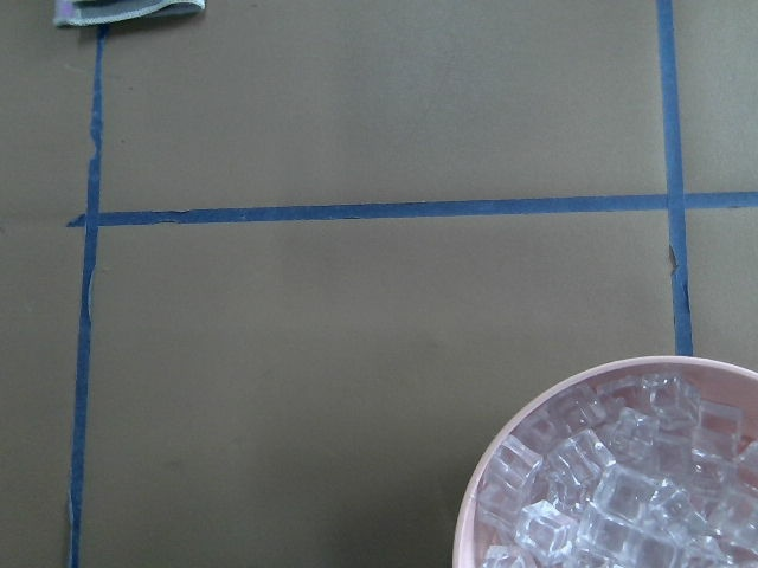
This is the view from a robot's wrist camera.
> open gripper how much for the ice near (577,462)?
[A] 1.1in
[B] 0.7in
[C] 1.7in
A
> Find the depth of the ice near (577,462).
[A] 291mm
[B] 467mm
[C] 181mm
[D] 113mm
A
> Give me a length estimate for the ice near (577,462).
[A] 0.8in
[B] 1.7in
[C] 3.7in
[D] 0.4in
B
